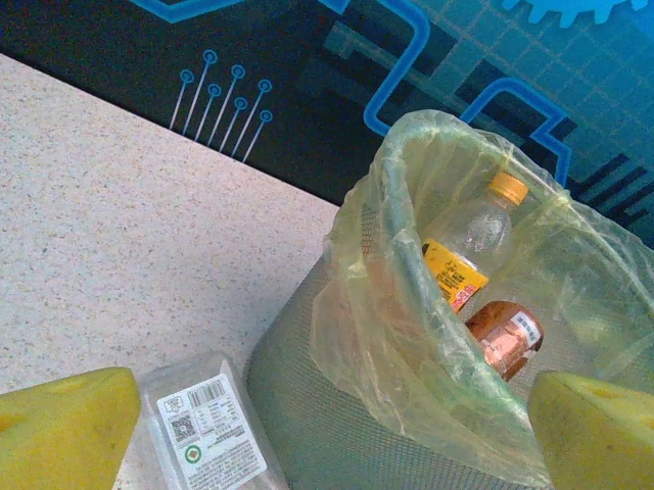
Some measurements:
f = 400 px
What direction, left or right, puts the gripper in line with the bottle seen at <466, 245>? Answer in a sentence.
Aligning the TCP with the bottle seen at <466, 245> requires a shift to the right.
